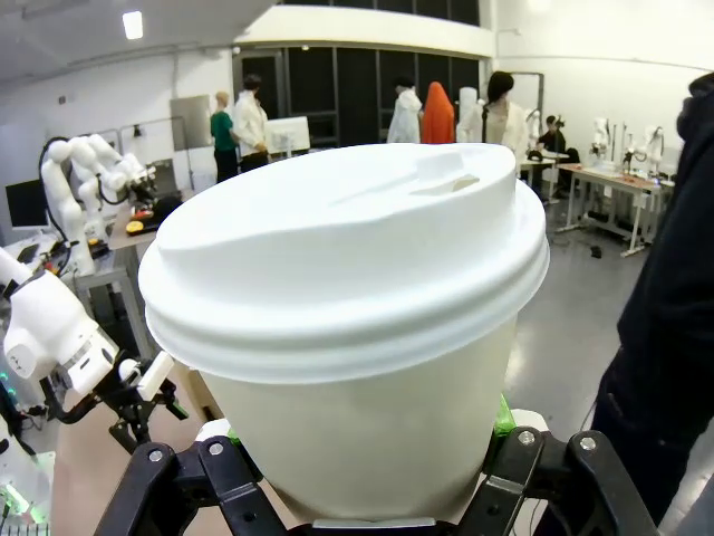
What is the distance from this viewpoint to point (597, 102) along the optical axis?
16.815 feet

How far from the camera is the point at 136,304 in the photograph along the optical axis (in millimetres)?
2027

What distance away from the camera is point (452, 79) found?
267.20 inches

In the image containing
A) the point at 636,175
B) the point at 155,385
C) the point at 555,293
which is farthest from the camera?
the point at 636,175

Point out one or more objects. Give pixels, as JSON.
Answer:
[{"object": "cup", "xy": [347, 324]}]

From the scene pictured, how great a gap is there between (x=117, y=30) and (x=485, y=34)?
6384 millimetres

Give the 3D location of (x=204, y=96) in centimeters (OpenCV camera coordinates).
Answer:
(-231.8, -275.2, 546.9)

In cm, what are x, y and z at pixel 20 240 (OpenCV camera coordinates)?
(-260.2, -28.6, 235.9)

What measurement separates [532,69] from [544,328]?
5.470 meters

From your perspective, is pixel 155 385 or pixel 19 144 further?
pixel 19 144

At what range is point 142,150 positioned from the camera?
17.353 feet

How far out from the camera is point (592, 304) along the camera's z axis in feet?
9.437

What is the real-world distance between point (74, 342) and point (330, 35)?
21.169 ft

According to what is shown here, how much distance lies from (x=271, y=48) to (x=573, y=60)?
484.1 cm

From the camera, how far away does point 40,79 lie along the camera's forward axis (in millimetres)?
4100

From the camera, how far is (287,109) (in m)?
5.965

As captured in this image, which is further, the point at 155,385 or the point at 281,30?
the point at 281,30

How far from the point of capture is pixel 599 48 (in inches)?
189.02
